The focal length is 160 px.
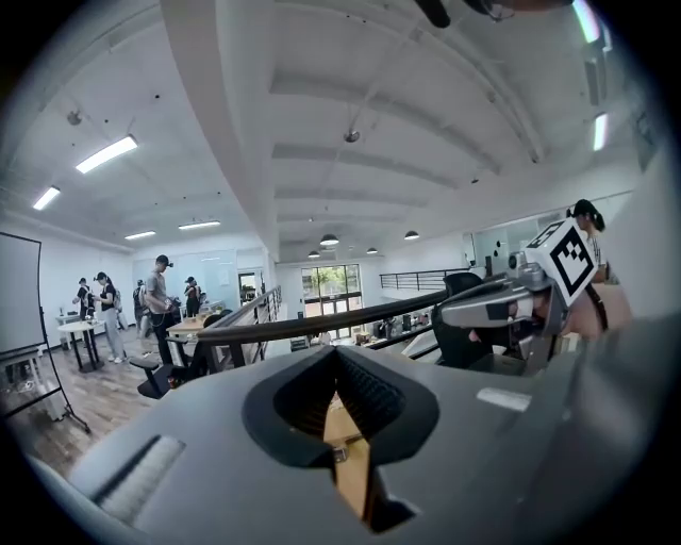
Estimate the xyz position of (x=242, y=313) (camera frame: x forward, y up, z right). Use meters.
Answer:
(1.195, -0.367, -0.775)

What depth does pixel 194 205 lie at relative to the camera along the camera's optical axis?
360.2cm

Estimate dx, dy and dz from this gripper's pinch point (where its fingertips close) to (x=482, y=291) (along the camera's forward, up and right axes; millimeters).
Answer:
(62, 24, 191)

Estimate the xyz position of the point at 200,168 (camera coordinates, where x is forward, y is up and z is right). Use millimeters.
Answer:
(2433, 2120, -2841)

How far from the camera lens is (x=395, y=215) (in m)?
6.22

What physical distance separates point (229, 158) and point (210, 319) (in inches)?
47.70

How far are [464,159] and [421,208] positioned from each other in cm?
286.1

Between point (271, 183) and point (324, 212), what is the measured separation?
2.16 metres

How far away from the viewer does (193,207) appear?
3612mm

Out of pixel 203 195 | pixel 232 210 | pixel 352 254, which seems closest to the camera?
pixel 203 195

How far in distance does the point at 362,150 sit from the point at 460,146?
2.11m

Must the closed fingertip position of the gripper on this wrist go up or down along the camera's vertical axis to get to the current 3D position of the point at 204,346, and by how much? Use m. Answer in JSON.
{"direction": "down", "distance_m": 0.324}

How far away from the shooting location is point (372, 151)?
302.3cm

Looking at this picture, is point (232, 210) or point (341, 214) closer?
point (232, 210)

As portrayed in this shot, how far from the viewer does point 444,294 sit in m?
1.02

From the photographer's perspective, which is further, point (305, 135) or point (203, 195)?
point (203, 195)

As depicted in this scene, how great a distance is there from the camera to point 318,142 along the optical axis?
259.7 centimetres

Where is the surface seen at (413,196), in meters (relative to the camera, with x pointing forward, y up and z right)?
(5.053, 2.576, 2.741)

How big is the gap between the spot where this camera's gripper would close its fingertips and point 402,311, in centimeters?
92.3

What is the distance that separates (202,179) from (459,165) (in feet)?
21.18

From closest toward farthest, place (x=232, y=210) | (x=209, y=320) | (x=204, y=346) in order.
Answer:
(x=204, y=346)
(x=209, y=320)
(x=232, y=210)

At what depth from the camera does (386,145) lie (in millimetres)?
2807

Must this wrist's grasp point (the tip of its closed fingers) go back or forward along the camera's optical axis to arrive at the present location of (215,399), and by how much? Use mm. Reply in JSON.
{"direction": "back", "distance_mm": 71}

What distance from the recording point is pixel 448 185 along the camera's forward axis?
165.94 inches

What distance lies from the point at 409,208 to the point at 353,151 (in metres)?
3.68

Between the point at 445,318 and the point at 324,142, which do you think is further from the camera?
the point at 324,142

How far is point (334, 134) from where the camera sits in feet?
8.05
